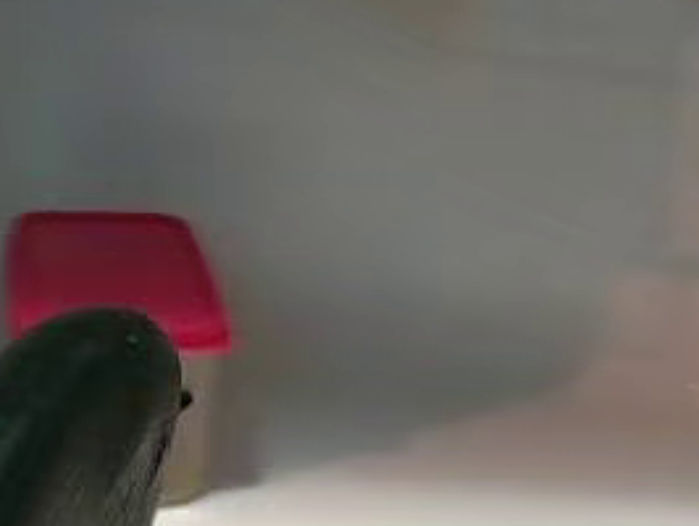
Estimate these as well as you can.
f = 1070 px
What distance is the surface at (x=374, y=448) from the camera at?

0.387 m

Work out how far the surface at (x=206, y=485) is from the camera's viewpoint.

0.355 m

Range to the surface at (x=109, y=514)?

0.083 m

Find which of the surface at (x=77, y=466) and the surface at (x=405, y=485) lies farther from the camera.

the surface at (x=405, y=485)

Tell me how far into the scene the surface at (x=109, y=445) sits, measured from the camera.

0.082 m

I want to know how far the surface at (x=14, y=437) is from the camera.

0.073 m

